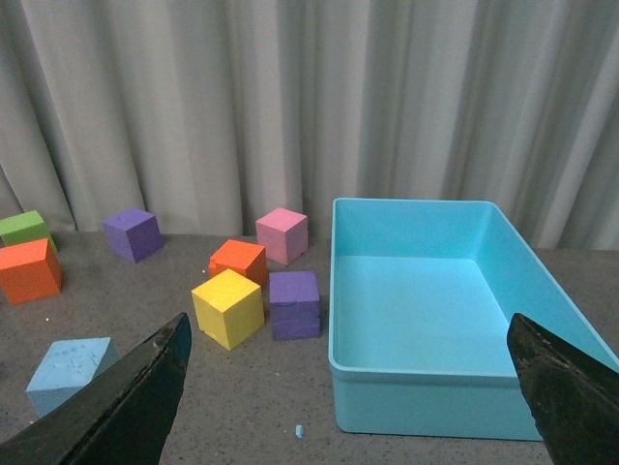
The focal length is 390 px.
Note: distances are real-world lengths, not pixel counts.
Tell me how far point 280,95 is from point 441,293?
373 millimetres

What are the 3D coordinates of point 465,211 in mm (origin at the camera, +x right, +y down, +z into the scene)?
(237, -39, 585)

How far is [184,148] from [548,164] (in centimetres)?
60.9

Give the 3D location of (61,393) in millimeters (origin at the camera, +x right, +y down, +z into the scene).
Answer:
(-227, 143, 348)

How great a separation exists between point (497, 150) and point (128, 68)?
0.608 metres

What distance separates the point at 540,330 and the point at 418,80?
0.596m

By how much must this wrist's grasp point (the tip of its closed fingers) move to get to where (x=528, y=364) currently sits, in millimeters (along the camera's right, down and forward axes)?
(44, 8, -10)

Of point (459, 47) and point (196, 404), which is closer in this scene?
point (196, 404)

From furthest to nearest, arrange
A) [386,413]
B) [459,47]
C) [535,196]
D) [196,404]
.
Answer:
[535,196]
[459,47]
[196,404]
[386,413]

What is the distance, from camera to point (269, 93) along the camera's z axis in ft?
1.911

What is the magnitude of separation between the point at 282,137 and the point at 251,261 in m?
0.215

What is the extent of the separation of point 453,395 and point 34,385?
374mm

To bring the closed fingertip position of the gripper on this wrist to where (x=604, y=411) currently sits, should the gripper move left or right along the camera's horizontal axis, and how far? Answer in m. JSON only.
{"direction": "right", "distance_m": 0.047}

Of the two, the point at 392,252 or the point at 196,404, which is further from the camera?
the point at 392,252

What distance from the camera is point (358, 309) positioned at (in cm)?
51.9

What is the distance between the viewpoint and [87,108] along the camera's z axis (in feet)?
1.918

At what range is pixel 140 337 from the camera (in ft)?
1.578

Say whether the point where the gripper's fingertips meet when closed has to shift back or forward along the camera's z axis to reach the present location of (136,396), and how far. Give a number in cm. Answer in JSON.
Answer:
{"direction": "back", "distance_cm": 2.7}

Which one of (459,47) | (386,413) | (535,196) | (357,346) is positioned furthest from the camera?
(535,196)

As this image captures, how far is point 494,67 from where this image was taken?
59.2cm

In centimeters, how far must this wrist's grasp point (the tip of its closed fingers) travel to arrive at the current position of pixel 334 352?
26.0

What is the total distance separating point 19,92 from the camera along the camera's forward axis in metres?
0.595

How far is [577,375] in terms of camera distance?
0.250 feet

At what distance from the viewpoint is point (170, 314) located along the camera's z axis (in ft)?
1.698

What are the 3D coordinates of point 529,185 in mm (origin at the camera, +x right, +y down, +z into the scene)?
(377, -89, 657)

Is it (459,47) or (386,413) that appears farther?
(459,47)

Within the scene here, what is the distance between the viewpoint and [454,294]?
1.798ft
